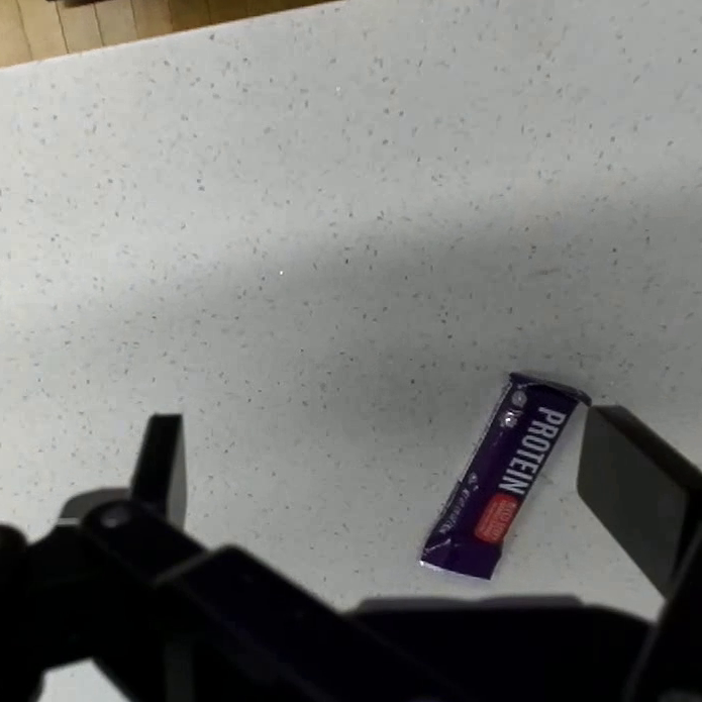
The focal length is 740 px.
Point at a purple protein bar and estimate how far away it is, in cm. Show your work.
Pixel: (505, 479)
Endpoints: (471, 462), (529, 492)
Apparent size = sqrt((529 - 471)^2 + (492 - 462)^2) = 65 px
Real size: about 3.9 cm
Depth = focal length * real size / apparent size = 740 * 3.9 / 65 = 44.4 cm
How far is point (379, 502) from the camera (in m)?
0.468
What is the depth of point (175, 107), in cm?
38.6
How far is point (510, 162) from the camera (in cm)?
39.8
